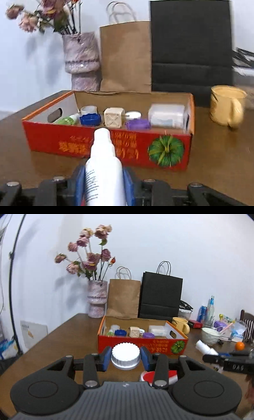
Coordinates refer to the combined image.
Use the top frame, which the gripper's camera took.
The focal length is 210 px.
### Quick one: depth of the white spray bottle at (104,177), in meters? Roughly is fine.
0.12

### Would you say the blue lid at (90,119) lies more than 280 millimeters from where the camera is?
yes

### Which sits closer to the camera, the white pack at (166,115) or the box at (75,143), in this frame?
box

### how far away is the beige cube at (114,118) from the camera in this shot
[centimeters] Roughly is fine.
50

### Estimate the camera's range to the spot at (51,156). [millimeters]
393

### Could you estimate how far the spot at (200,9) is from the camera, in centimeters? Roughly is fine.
55

